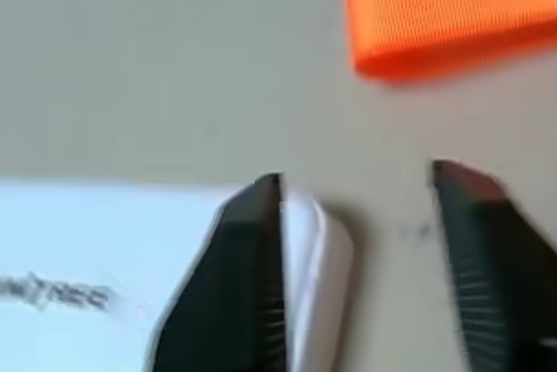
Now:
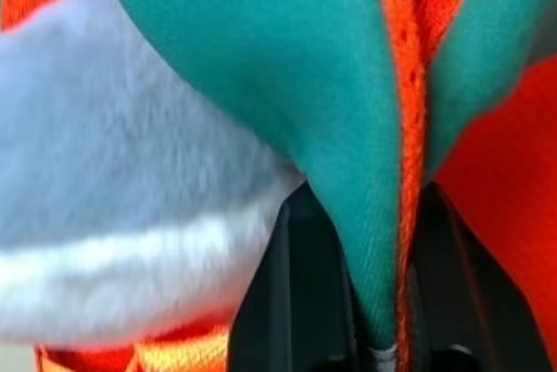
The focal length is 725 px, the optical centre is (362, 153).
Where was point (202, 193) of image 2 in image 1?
out of view
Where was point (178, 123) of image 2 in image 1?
out of view
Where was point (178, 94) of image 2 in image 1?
out of view
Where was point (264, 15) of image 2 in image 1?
out of view
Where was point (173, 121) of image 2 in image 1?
out of view
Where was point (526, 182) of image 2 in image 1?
out of view
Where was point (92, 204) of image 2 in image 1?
out of view
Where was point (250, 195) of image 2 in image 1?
out of view
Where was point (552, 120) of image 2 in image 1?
out of view
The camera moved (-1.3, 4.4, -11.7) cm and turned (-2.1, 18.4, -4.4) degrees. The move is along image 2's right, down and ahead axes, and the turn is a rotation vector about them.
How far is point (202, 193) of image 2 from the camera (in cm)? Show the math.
Match in image 1: out of view, so can't triangulate
Depth ~ 12.3 cm
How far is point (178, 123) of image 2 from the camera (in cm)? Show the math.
Match in image 1: out of view, so can't triangulate
Depth ~ 12.4 cm
